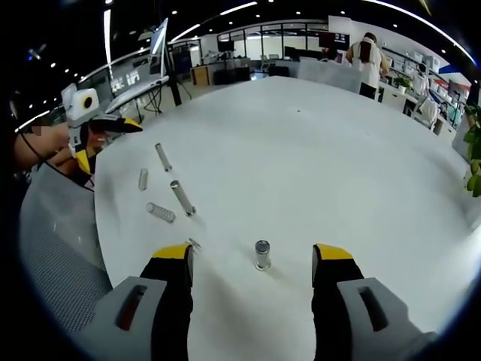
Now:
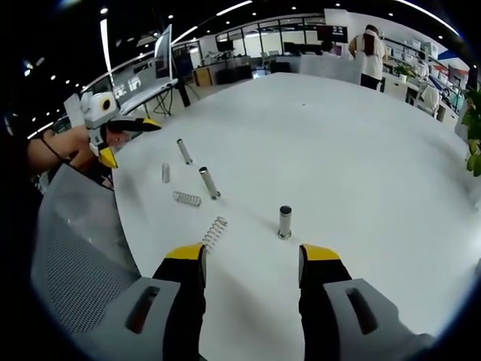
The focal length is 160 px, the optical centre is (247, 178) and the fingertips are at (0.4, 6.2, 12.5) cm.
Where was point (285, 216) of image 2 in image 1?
[262, 254]
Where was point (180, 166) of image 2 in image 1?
[159, 173]
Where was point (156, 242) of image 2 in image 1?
[130, 254]
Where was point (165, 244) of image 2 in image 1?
[136, 260]
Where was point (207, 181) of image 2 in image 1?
[180, 197]
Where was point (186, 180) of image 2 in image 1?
[162, 189]
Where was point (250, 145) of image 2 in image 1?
[236, 153]
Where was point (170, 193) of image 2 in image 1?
[145, 204]
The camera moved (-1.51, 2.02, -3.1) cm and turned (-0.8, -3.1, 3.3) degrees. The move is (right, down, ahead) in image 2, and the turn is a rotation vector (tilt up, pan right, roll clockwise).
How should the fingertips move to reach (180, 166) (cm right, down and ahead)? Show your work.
In image 1: (159, 173)
Lens distortion: too large to triangulate
Depth ~ 32.3 cm
Right of the camera ~ -14.3 cm
Down from the camera ~ -2.6 cm
From the fingertips = (right, down, depth) - fingertips = (-14.3, -2.6, 32.3) - (0.4, 6.2, 12.5) = (-14.7, -8.8, 19.8) cm
Between the fingers? no
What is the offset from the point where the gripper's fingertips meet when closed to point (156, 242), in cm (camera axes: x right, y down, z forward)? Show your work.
In image 1: (130, 254)
Lens distortion: too large to triangulate
Depth ~ 19.9 cm
Right of the camera ~ -13.7 cm
Down from the camera ~ 9.7 cm
From the fingertips = (right, down, depth) - fingertips = (-13.7, 9.7, 19.9) - (0.4, 6.2, 12.5) = (-14.1, 3.5, 7.4) cm
Between the fingers? no
